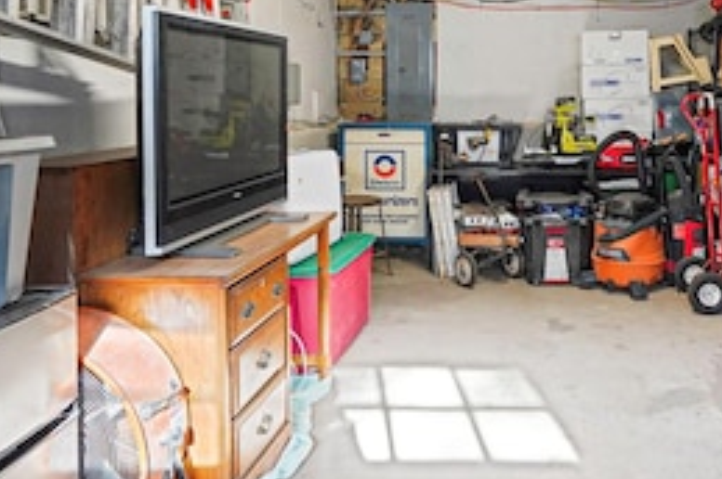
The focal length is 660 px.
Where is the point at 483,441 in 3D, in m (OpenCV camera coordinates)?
(0.50, 0.73, 2.64)

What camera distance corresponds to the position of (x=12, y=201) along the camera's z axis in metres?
1.73

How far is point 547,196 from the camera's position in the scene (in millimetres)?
4644

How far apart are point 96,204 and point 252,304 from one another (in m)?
0.54

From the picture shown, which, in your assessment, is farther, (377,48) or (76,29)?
(377,48)

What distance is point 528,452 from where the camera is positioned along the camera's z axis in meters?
2.53

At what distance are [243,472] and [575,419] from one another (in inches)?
48.7

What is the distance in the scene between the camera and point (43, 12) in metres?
2.61

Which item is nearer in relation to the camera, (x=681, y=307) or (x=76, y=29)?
(x=76, y=29)

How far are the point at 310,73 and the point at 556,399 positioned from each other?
3168 mm

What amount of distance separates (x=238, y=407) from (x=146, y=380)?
286mm

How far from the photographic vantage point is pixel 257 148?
9.46 feet

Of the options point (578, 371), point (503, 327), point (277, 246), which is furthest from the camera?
point (503, 327)

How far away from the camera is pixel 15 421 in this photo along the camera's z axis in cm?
175

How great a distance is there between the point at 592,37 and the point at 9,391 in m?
4.48

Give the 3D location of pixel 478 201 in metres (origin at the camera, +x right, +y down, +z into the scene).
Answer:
(0.96, -0.31, 5.23)

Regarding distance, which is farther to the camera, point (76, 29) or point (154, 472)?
point (76, 29)

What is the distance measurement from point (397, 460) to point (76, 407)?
42.3 inches

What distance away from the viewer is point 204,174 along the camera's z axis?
2.47 meters

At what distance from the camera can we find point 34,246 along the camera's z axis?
2165 millimetres

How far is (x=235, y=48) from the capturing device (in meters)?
2.61

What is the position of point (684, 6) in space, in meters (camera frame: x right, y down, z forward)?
(2.73, -1.95, 4.89)

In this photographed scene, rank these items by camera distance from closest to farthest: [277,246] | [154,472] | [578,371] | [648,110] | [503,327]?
1. [154,472]
2. [277,246]
3. [578,371]
4. [503,327]
5. [648,110]
